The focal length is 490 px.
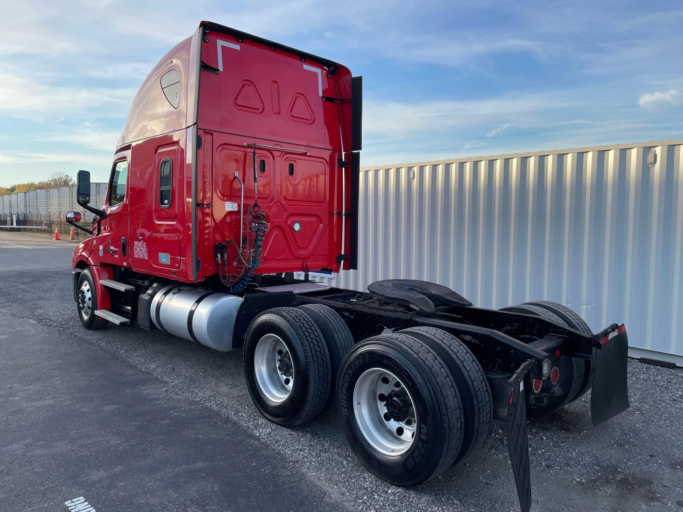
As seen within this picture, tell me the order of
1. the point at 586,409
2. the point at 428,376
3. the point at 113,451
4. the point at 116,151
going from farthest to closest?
1. the point at 116,151
2. the point at 586,409
3. the point at 113,451
4. the point at 428,376

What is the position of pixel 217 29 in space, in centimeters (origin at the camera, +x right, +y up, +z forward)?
(-126, 230, 494)

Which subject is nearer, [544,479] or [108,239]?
[544,479]

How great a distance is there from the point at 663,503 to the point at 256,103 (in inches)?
192

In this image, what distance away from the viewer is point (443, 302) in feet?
14.3

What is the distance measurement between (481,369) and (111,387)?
3.81 metres

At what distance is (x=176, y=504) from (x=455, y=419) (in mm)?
1761

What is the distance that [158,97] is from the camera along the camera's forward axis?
5496 mm

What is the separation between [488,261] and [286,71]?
4019 millimetres

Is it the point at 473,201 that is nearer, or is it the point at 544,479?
the point at 544,479

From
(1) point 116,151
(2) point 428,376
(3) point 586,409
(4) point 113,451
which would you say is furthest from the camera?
(1) point 116,151

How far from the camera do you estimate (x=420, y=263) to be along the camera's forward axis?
8.17 m

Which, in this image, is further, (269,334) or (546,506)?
(269,334)

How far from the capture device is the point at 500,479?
3.28 meters

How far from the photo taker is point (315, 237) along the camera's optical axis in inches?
229

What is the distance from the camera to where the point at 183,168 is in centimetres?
493

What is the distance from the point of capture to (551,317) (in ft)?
13.6

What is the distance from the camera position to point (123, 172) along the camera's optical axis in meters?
6.33

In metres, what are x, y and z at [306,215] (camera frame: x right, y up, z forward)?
(-0.41, 0.48, 5.72)

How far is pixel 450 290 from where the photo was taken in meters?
4.61

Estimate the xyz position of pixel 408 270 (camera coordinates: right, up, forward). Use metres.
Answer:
(1.14, -0.24, 8.34)

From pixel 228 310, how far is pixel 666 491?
390cm

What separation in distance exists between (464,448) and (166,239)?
383 cm
